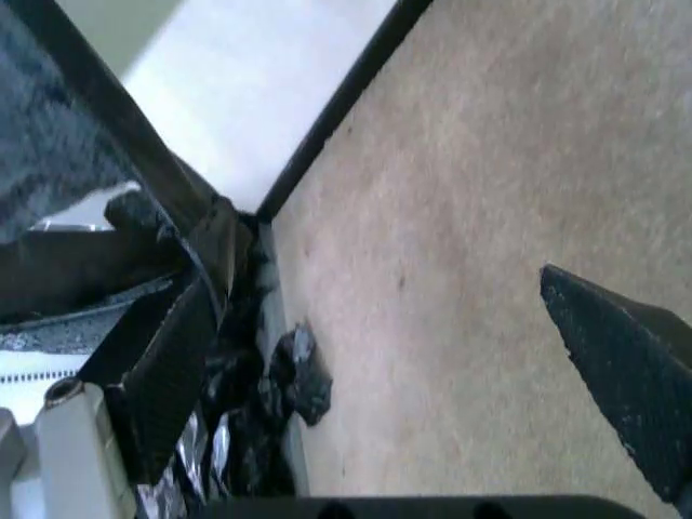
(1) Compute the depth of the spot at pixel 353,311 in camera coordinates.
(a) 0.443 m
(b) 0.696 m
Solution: (b) 0.696 m
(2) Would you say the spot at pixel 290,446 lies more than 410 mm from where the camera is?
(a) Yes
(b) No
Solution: (a) Yes
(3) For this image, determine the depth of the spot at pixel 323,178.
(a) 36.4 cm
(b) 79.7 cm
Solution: (b) 79.7 cm
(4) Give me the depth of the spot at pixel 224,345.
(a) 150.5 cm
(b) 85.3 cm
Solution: (b) 85.3 cm
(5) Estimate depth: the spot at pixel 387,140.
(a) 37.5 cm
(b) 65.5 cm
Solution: (b) 65.5 cm
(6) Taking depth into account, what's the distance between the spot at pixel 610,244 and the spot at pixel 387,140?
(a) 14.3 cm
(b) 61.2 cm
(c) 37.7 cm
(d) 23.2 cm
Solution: (c) 37.7 cm
